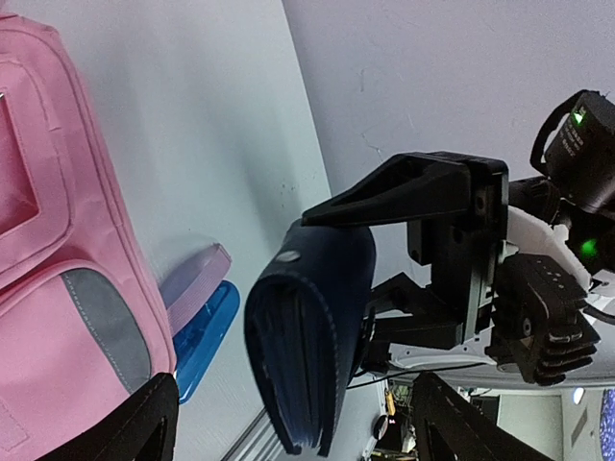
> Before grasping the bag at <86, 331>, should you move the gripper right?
nope
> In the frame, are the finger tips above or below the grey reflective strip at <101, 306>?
below
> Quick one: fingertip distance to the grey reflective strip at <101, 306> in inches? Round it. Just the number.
6
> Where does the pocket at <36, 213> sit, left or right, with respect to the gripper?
left
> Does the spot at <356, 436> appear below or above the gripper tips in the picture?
below
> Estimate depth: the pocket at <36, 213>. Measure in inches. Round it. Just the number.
5
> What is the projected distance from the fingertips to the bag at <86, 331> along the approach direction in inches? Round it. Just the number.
2
